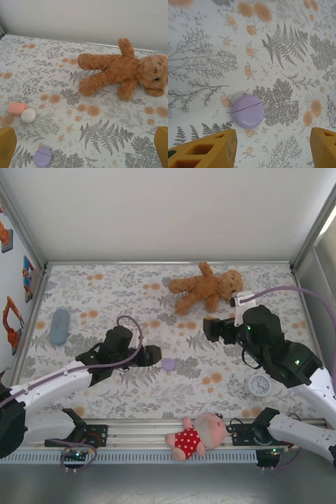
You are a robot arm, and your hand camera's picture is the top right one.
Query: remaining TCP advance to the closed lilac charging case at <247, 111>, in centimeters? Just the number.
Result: 8.8
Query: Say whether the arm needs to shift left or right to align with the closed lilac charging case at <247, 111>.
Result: left
